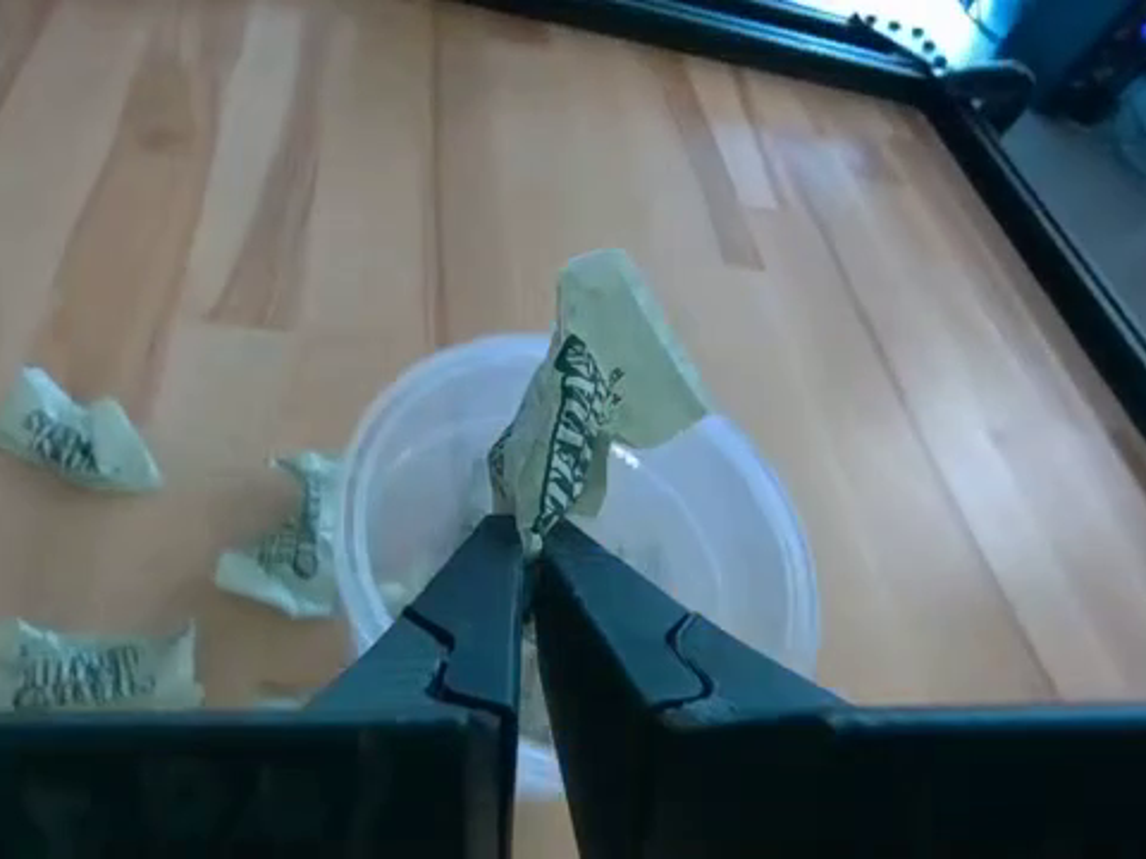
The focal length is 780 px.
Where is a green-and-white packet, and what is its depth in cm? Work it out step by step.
Position in the image: (72, 437)
Endpoints: (8, 402), (158, 470)
Apparent size = sqrt((158 - 8)^2 + (470 - 402)^2) = 165 px
True size: about 4.9 cm
Distance from the camera = focal length * true size / apparent size = 780 * 4.9 / 165 = 23.2 cm
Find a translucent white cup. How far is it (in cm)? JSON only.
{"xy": [698, 516], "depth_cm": 20.0}
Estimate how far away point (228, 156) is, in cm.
33.5
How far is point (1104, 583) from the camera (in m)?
0.310
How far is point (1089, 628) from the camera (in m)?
0.294
